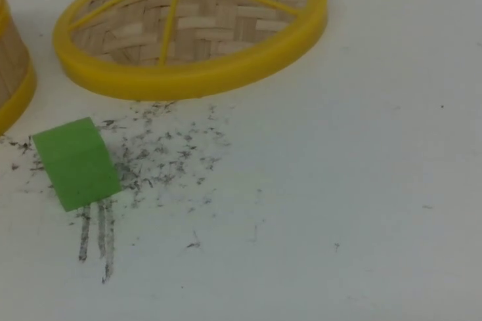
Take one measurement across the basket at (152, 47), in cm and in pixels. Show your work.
Real size ≈ 19.5 cm
Opposite edges: (54, 47), (311, 47)
Apparent size = 311 - 54 = 257 px
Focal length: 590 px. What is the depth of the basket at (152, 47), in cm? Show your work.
Depth = focal length × real size / apparent size = 590 × 19.5 / 257 = 44.8 cm
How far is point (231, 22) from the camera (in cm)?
42.8
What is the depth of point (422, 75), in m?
0.392
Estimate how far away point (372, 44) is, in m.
0.431
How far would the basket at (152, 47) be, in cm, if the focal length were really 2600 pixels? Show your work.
Depth = focal length × real size / apparent size = 2600 × 19.5 / 257 = 197.3 cm
